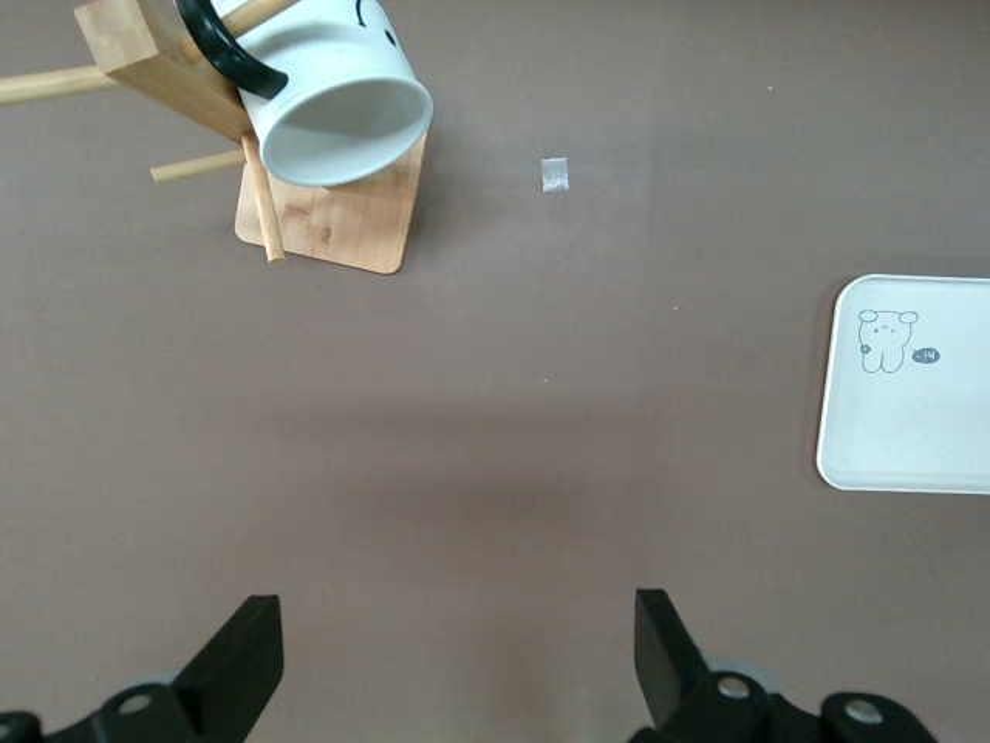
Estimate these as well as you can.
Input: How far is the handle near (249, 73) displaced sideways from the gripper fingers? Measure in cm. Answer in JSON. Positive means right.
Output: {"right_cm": -9.8}
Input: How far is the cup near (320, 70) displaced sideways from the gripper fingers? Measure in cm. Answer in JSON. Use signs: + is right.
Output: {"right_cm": -7.2}
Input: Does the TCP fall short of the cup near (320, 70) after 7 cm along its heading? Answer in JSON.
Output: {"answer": true}
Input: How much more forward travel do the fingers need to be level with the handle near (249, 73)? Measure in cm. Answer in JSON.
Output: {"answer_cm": 10.8}
